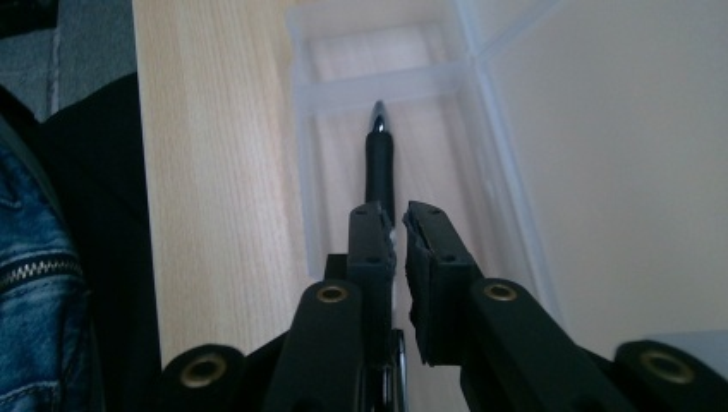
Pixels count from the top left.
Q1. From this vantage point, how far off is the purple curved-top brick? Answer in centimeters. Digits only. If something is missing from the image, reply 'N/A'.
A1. N/A

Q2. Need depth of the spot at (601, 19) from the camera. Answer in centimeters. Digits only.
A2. 16.8

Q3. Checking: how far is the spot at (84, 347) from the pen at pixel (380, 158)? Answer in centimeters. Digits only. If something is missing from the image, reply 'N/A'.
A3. 16.0

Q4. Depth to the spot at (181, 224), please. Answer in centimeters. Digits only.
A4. 15.2

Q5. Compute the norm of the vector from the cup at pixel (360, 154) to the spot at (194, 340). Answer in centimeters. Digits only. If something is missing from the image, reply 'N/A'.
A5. N/A

